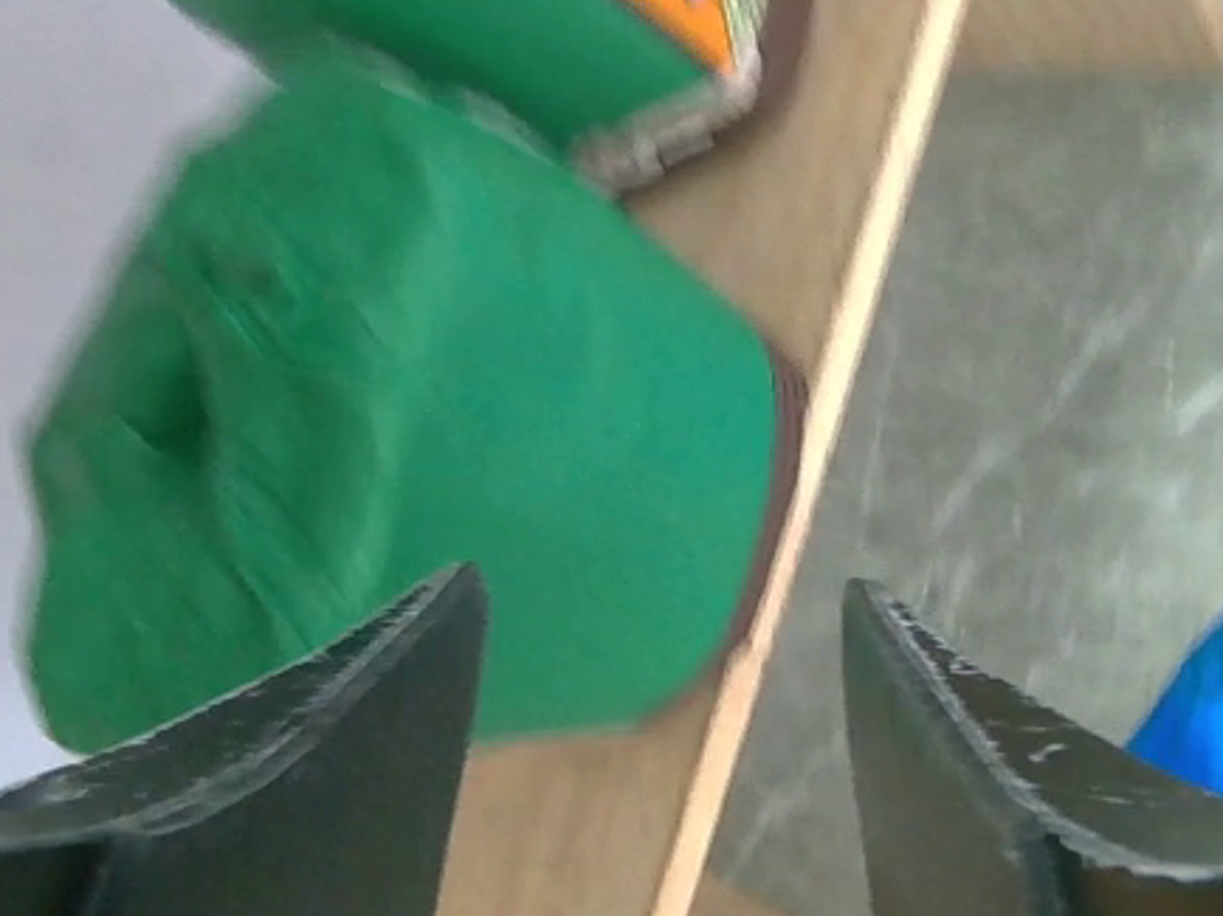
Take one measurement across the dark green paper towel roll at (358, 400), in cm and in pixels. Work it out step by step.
Actual size ≈ 14.2 cm
Edge pixels: (49, 411), (792, 386)
Size in pixels = √((792 − 49)² + (411 − 386)²) = 743 px
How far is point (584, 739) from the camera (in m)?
0.265
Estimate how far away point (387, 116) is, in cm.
16.8
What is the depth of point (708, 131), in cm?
25.5
